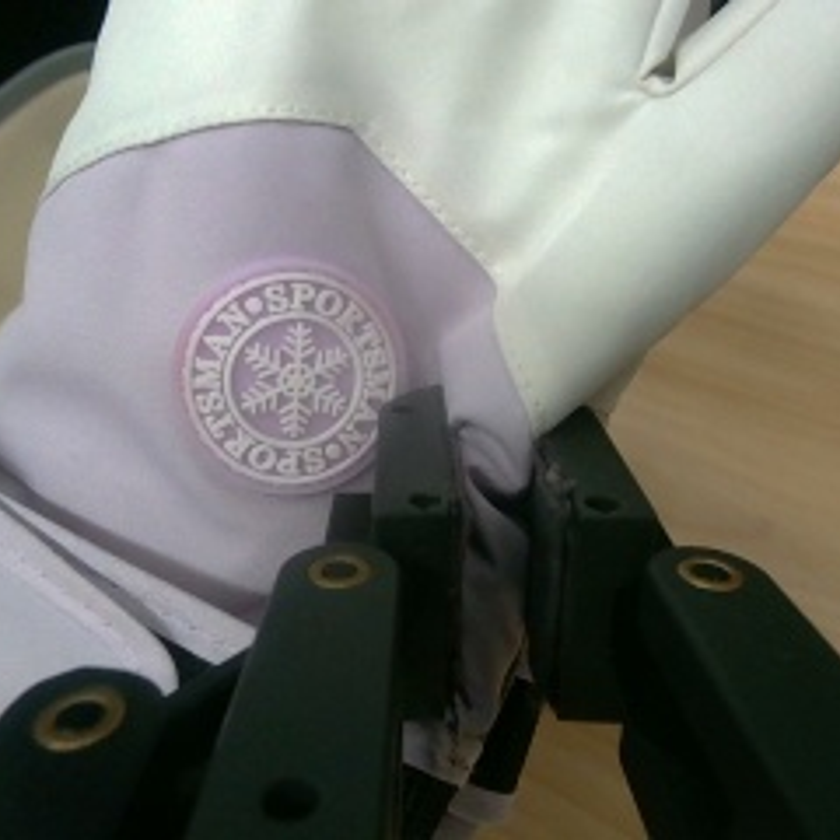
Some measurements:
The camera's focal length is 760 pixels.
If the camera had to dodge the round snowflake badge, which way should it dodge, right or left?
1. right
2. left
1
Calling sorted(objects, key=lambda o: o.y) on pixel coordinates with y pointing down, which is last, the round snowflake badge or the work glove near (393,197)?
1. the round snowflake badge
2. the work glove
1
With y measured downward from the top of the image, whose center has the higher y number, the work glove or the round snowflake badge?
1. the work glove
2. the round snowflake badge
2
